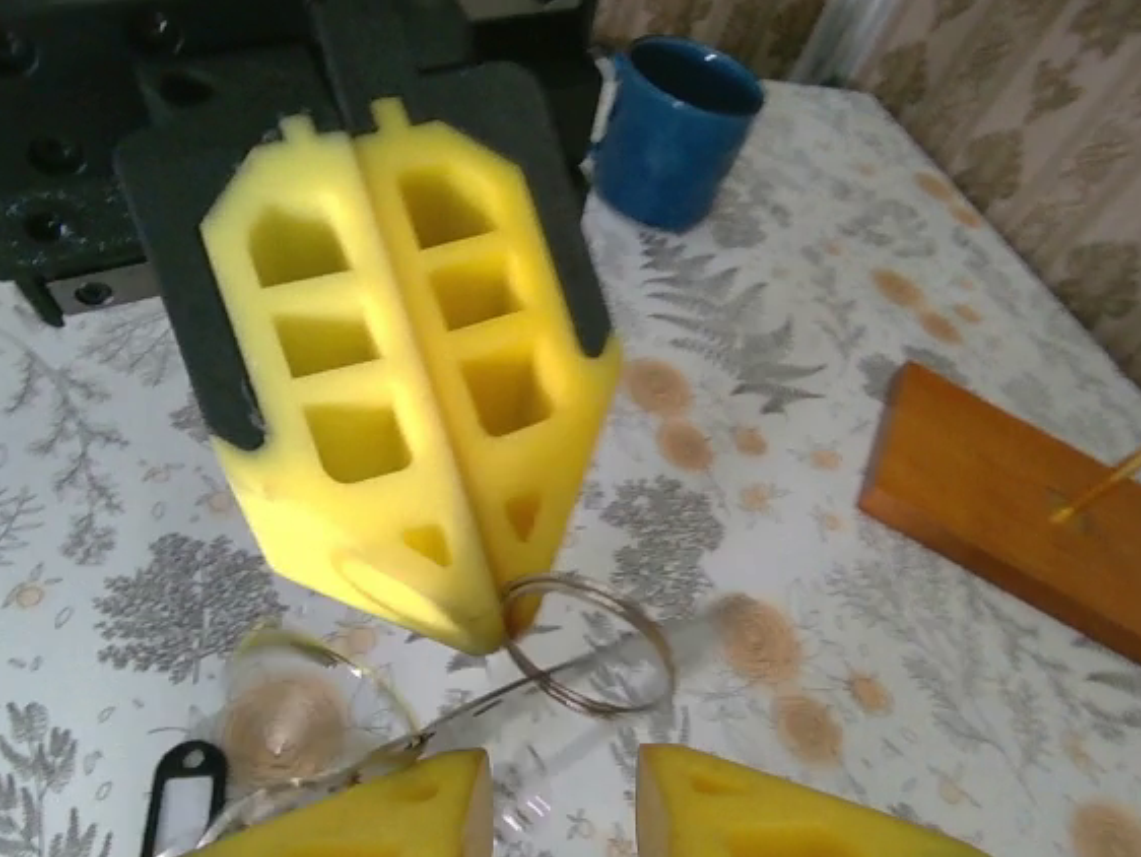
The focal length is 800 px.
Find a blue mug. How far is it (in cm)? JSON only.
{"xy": [664, 108], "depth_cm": 44.3}
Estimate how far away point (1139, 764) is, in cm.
35.7
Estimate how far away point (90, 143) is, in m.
0.103
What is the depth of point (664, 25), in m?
0.725
